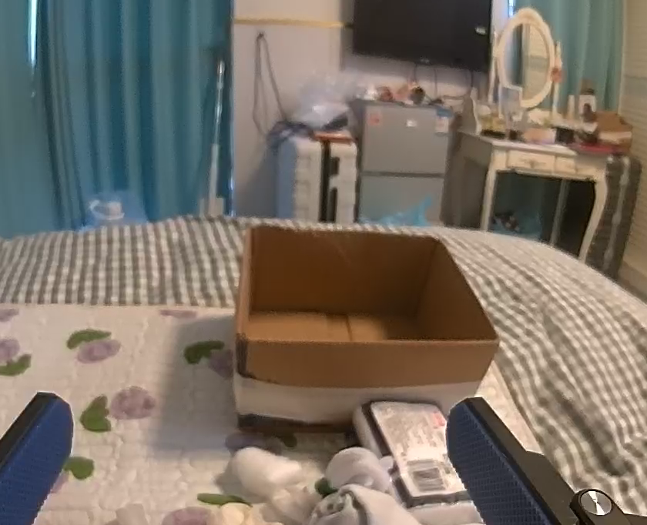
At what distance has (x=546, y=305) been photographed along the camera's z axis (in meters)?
0.595

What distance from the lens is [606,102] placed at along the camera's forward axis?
2370 millimetres

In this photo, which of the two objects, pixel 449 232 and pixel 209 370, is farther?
pixel 449 232

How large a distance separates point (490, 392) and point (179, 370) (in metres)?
0.327

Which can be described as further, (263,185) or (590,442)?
(263,185)

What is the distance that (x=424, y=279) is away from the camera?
0.552 m

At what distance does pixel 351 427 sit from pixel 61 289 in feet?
1.356

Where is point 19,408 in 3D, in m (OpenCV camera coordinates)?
(-0.291, 0.144, 0.378)

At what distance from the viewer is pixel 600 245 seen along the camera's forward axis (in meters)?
2.283

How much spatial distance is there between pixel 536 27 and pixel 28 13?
2504 millimetres

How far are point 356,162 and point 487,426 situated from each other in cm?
191.0

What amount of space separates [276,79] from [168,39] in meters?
0.560

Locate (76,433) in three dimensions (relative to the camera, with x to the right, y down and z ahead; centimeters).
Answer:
(-21.6, 15.5, 36.3)

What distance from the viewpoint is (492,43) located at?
215.3 centimetres

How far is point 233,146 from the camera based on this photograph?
7.315ft

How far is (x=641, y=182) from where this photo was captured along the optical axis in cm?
227.3

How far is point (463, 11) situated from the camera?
2060mm

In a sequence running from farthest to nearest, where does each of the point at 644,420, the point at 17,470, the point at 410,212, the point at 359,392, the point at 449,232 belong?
the point at 410,212
the point at 449,232
the point at 644,420
the point at 359,392
the point at 17,470

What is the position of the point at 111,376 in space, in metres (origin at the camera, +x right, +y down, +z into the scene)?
(-0.210, 0.115, 0.432)

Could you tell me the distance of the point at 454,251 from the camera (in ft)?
2.434

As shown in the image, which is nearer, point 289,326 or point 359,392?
point 359,392

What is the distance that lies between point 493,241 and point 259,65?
5.510ft

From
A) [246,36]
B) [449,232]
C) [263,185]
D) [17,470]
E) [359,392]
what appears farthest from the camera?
[263,185]
